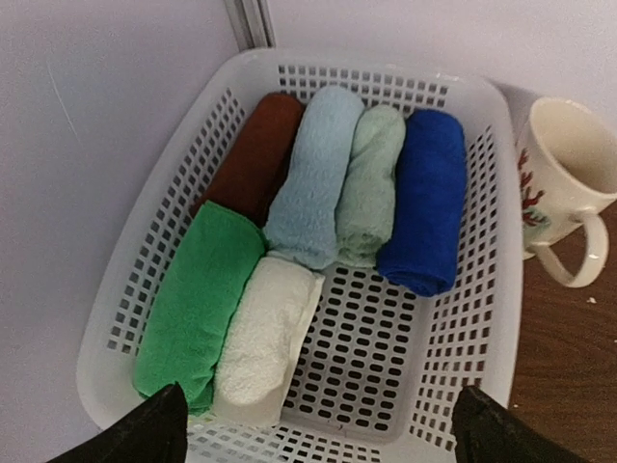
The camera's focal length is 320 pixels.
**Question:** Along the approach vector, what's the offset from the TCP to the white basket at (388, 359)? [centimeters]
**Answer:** 12.6 centimetres

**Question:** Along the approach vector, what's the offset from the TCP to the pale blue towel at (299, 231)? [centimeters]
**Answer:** 15.0 centimetres

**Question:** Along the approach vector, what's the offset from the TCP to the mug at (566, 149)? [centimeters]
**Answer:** 15.5 centimetres

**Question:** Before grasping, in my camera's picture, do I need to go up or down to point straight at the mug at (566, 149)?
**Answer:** up

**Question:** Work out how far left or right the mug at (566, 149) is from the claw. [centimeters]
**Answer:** 20.0 centimetres right

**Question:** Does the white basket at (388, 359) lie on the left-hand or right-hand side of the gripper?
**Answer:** right

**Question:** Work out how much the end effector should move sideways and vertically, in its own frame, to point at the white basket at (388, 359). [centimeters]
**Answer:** 5.7 centimetres right, 10.5 centimetres down

